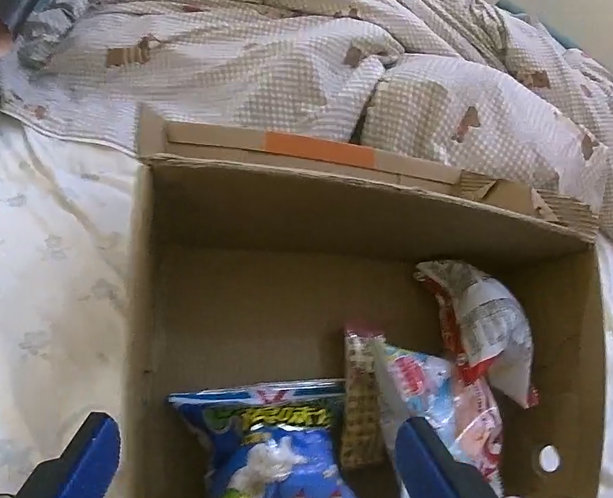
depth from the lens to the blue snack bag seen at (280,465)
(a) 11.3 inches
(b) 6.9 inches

(b) 6.9 inches

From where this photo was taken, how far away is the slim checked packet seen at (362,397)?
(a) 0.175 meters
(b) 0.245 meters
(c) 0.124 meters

(b) 0.245 meters

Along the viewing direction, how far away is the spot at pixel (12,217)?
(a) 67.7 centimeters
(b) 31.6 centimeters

(b) 31.6 centimeters

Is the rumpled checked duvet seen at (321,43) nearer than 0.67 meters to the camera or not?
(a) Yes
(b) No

(a) Yes

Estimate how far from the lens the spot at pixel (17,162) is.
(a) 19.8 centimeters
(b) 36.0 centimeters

(b) 36.0 centimeters

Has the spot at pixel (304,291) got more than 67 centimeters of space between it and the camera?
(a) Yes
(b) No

(b) No

